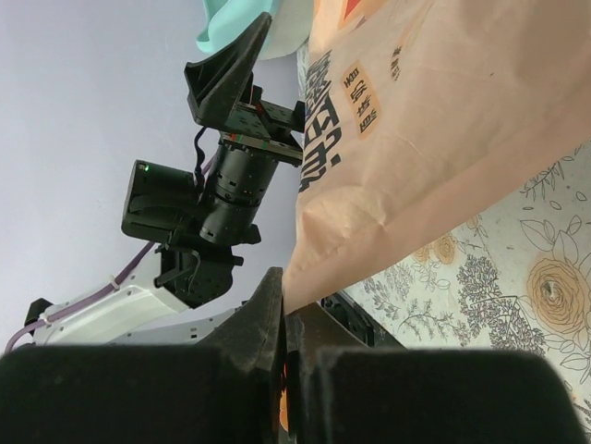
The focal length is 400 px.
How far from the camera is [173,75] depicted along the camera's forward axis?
77.0 centimetres

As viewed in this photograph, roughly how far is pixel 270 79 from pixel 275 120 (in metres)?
0.478

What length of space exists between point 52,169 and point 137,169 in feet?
1.683

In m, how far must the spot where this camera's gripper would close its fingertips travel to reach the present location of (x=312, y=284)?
0.035

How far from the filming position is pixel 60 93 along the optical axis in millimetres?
734

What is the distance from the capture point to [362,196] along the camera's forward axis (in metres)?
0.116

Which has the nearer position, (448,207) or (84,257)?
(448,207)

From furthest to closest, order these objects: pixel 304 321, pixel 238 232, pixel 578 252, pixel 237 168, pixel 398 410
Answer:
pixel 238 232
pixel 237 168
pixel 578 252
pixel 304 321
pixel 398 410

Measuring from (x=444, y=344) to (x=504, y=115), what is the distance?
10.28 inches

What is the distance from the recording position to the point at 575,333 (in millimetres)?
200

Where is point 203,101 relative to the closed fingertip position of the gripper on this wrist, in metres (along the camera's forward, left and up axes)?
(0.128, 0.060, 0.104)

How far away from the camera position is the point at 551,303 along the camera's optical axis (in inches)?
8.38

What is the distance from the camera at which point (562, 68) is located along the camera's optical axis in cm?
10.0

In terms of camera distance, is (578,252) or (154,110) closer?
(578,252)

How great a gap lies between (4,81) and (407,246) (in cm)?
86.2

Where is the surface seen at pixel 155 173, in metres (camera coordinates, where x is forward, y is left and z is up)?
(0.357, 0.126, 0.044)

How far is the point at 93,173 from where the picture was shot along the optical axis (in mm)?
762

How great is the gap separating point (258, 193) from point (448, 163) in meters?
0.272

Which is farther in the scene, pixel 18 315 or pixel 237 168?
pixel 18 315

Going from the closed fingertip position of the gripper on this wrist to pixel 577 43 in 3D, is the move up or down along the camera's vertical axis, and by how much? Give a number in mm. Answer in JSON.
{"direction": "up", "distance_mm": 64}

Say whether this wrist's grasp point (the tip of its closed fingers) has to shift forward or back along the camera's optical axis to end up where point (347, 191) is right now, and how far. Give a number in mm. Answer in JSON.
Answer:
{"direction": "back", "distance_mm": 30}

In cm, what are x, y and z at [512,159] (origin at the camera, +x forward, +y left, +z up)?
(10.7, -5.7, 1.7)

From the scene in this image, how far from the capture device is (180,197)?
367 mm

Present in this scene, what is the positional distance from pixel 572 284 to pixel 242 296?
2.363 feet

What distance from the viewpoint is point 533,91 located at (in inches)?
4.04

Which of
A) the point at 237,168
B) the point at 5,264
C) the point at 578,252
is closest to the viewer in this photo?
the point at 578,252

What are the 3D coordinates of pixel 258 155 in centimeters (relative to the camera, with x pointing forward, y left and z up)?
(32.1, 3.0, 5.3)
